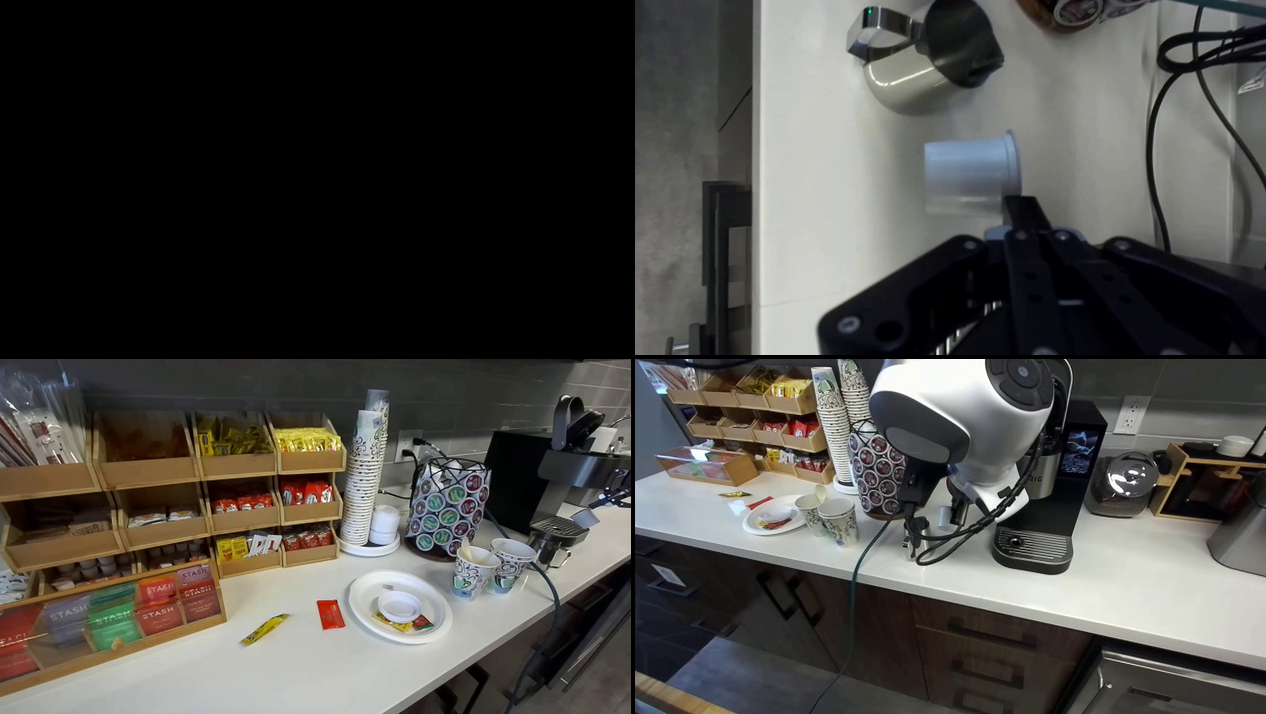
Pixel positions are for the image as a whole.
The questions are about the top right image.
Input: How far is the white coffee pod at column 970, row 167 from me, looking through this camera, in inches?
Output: around 6.8 in
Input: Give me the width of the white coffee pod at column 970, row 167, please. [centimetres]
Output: around 4.6 cm
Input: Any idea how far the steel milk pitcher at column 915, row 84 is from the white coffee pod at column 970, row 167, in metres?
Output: around 0.114 m
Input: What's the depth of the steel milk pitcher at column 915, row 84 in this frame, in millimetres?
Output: around 262 mm
